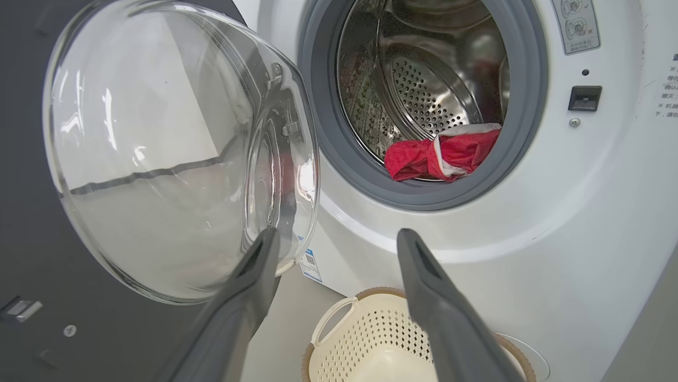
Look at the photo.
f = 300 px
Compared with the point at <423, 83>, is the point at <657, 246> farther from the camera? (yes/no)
No
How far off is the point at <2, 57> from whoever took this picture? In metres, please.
Around 0.150 meters
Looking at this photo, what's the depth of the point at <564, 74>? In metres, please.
Around 0.277 meters
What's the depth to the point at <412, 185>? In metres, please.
Around 0.502 meters
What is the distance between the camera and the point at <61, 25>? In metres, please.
Around 0.183 meters
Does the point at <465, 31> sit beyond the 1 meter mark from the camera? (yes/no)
No
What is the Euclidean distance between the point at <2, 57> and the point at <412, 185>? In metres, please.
Around 0.471 meters
